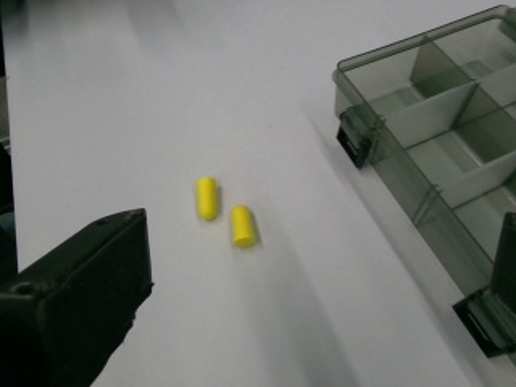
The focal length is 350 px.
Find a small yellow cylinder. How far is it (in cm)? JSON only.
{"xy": [241, 216], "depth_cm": 19.9}
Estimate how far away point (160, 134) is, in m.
0.25
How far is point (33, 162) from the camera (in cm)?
24.2
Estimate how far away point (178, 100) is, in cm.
26.3
